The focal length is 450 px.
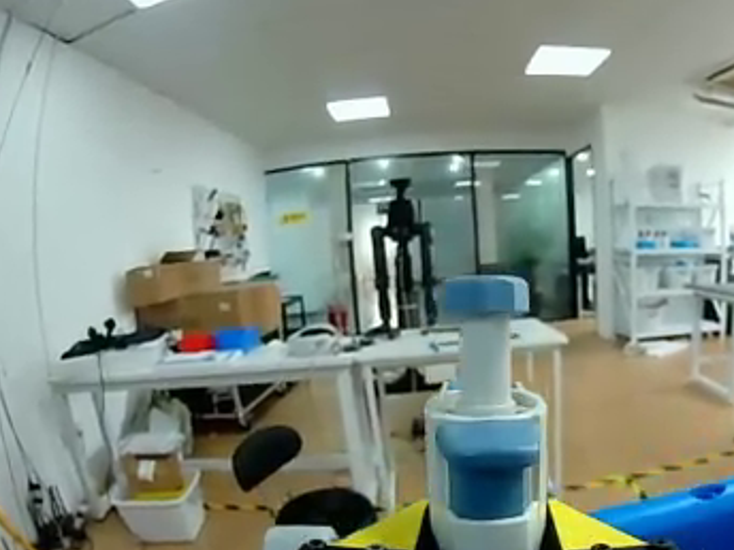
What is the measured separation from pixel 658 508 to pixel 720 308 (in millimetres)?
5187

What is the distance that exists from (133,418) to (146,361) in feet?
3.927

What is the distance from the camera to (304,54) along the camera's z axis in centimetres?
321.0

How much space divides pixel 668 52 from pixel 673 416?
2.769 m

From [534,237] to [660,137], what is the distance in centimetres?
213.9

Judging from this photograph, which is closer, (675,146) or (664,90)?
(664,90)

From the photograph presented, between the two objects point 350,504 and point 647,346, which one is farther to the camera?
point 647,346

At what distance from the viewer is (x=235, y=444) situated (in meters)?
2.748

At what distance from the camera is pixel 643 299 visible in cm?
377.0

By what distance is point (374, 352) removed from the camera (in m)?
1.690

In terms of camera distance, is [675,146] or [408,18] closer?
[408,18]

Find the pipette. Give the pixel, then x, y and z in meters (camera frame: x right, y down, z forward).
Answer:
(487,421), at (0.021, 0.026, 0.075)

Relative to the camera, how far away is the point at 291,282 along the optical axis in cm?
609.0

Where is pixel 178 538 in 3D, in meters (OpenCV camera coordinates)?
(-0.921, 1.095, 1.655)

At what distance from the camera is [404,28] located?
2.863 meters

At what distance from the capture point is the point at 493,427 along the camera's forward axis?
74 mm

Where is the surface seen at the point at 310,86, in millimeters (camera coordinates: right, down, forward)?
(-592, -1717, 3896)

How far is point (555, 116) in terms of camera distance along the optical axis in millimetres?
4878
